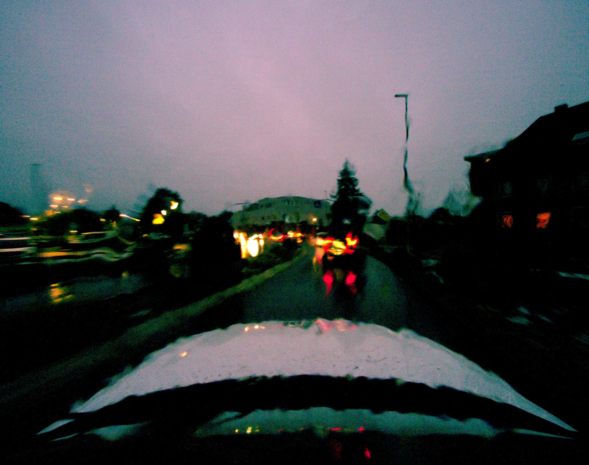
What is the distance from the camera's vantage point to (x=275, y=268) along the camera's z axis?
31.2 ft

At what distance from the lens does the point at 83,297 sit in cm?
386

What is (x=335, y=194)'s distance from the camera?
4354 centimetres

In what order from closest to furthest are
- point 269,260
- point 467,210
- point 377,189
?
point 269,260 < point 467,210 < point 377,189

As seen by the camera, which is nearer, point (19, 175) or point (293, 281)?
point (19, 175)

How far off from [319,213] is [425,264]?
60.9 metres

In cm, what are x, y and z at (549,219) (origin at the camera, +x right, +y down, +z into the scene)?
(1997, -102, 1832)

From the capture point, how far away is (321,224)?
206 feet

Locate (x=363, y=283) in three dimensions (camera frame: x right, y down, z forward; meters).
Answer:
(2.04, 1.47, 6.96)

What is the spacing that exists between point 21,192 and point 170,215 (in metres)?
48.0

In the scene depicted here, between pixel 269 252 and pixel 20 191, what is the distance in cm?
1001

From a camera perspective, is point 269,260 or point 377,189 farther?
point 377,189

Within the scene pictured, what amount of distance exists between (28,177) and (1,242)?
0.71 meters

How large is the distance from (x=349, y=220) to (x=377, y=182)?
46.7 ft

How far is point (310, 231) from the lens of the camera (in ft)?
218

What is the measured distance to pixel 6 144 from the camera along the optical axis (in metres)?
2.47

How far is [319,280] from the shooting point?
7.76 m

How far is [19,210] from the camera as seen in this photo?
8.53ft

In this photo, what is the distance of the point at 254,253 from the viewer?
11694 mm

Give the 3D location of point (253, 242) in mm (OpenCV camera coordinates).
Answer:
(-8283, 1917, 48847)

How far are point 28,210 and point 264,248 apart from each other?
9.50 m

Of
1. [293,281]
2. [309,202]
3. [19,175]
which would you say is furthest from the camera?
[309,202]

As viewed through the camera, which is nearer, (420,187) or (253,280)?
(253,280)
